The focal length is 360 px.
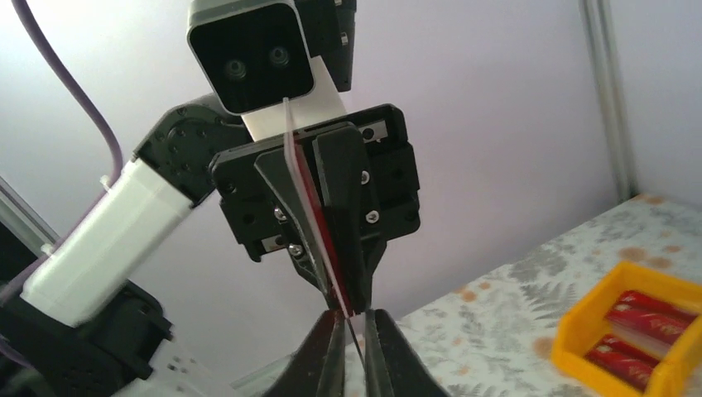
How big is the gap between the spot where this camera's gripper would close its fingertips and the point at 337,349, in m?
0.022

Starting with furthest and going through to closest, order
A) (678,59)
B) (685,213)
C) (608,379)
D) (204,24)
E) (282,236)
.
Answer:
(685,213) → (678,59) → (608,379) → (282,236) → (204,24)

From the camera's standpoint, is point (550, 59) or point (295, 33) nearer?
point (295, 33)

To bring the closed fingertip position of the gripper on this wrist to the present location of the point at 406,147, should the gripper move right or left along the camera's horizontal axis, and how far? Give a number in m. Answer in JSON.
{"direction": "right", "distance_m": 0.027}

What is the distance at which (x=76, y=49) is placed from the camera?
52.1 cm

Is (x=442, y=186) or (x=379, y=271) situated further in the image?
(x=379, y=271)

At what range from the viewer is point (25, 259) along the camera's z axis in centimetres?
61.1

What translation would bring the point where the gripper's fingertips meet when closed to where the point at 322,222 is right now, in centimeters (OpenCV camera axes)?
(-1.3, -2.6, 3.3)

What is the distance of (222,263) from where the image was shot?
67.6cm

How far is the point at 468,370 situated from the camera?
1.859 feet

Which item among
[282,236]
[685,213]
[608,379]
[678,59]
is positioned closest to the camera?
[282,236]

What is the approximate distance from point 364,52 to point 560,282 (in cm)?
52.5

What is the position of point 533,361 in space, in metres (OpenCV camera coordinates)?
(0.273, 0.242, 0.532)

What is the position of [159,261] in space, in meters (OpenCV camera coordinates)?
(-0.357, 0.111, 0.653)

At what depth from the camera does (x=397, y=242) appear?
2.347 ft

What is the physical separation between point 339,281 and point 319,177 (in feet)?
0.151

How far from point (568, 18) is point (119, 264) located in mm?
753

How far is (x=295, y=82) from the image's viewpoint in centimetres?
15.6

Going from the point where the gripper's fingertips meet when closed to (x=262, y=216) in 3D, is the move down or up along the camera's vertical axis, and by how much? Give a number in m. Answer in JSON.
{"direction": "up", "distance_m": 0.026}

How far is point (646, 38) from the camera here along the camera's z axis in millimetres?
566

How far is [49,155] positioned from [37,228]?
128 mm

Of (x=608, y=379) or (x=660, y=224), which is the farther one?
(x=660, y=224)

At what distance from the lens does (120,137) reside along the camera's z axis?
570 millimetres

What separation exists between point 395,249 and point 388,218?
1.781 feet

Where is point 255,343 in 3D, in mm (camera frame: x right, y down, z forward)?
(-207, 303, 754)

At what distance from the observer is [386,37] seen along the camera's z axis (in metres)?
0.579

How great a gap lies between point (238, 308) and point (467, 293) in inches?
18.19
